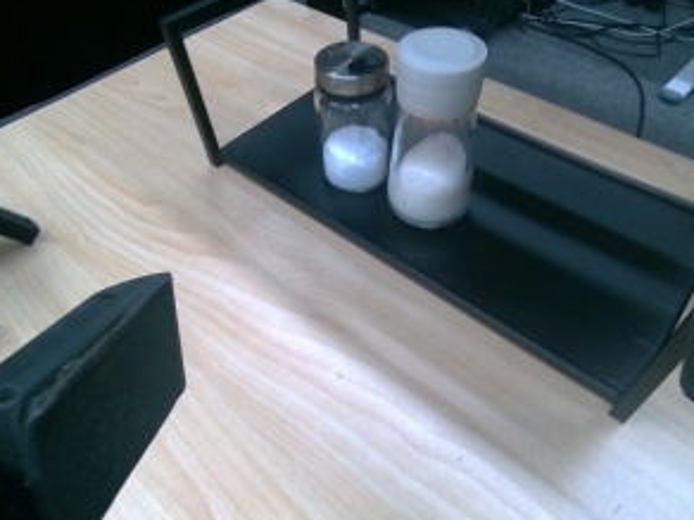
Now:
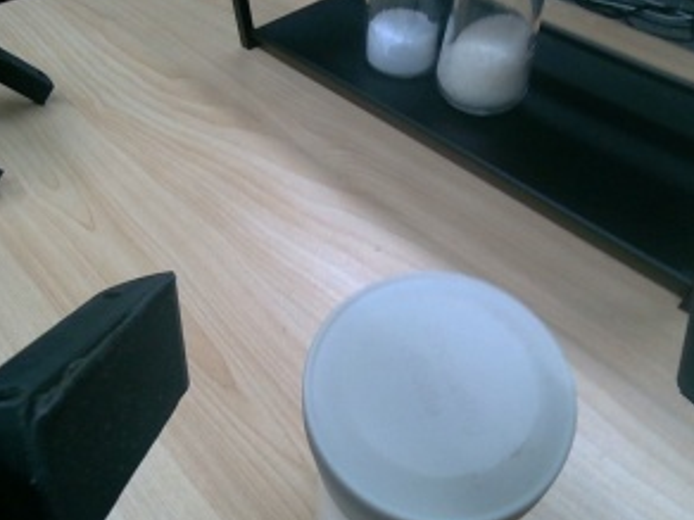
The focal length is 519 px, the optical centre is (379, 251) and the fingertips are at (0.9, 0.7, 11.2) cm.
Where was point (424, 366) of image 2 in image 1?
out of view
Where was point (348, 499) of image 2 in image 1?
out of view
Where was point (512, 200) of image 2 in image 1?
[460, 314]
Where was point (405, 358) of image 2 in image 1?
out of view
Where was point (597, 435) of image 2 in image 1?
out of view
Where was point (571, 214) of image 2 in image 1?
[512, 329]
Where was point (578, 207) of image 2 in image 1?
[518, 321]
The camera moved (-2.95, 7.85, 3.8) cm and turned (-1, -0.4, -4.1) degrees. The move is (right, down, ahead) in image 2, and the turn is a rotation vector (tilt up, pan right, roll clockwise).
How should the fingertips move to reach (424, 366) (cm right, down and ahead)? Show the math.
In image 1: out of view, so can't triangulate
Depth ~ 12.0 cm
Right of the camera = (x - centre x) * depth / focal length = (424 - 379) * 12.0 / 519 = 1.0 cm
Down from the camera = (y - centre y) * depth / focal length = (366 - 251) * 12.0 / 519 = 2.7 cm
Offset = (right, down, depth) - fingertips = (1.0, 2.7, 12.0) - (0.9, 0.7, 11.2) = (0.1, 2.0, 0.8) cm
If I closed now, would that point be between the fingertips? no
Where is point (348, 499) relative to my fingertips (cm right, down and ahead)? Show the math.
In image 1: out of view, so can't triangulate
Depth ~ 10.8 cm
Right of the camera = (x - centre x) * depth / focal length = (348 - 379) * 10.8 / 519 = -0.6 cm
Down from the camera = (y - centre y) * depth / focal length = (499 - 251) * 10.8 / 519 = 5.2 cm
Offset = (right, down, depth) - fingertips = (-0.6, 5.2, 10.8) - (0.9, 0.7, 11.2) = (-1.5, 4.5, -0.4) cm
If I closed now, would that point be between the fingertips? no
